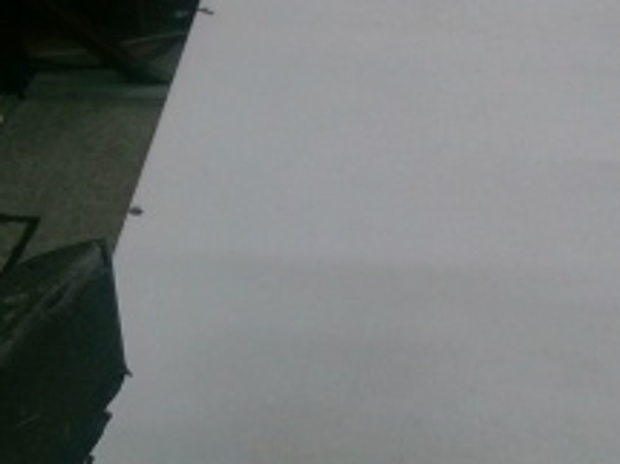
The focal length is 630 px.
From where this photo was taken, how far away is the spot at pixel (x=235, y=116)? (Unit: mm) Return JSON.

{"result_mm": 234}

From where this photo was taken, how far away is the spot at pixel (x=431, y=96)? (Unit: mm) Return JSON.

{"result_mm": 240}

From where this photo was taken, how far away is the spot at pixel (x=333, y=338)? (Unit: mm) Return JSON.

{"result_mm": 167}

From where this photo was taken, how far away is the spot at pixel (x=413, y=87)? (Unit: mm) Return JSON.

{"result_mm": 244}

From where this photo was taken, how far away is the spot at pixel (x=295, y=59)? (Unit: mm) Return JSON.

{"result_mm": 258}

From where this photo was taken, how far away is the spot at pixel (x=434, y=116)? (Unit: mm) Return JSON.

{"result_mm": 232}

